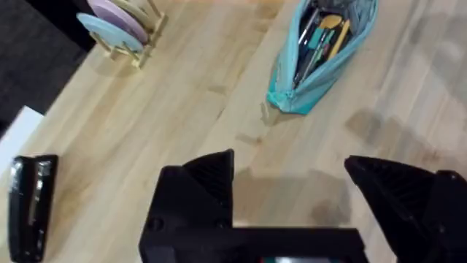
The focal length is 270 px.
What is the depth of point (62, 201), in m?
0.48
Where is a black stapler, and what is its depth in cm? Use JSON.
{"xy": [31, 204], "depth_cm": 44.5}
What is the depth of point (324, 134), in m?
0.44
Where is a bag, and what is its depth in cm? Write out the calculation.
Pixel: (292, 98)
Endpoints: (286, 39), (345, 62)
Apparent size = √((345 - 286)² + (62 - 39)²) = 63 px
True size ≈ 9.5 cm
Depth = focal length · true size / apparent size = 270 · 9.5 / 63 = 40.7 cm
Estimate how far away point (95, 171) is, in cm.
48.2
